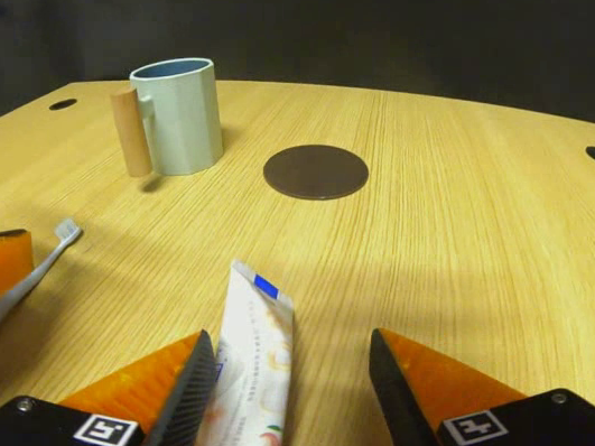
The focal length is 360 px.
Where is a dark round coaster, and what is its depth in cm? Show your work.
Position in the image: (314, 172)
Opposite edges: (263, 172), (368, 172)
Apparent span = 368 - 263 = 105 px
Actual span: about 9.0 cm
Depth = focal length * actual span / apparent span = 360 * 9.0 / 105 = 30.9 cm
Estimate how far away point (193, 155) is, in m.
0.30
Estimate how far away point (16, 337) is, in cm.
15.7
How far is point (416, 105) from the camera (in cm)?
43.8
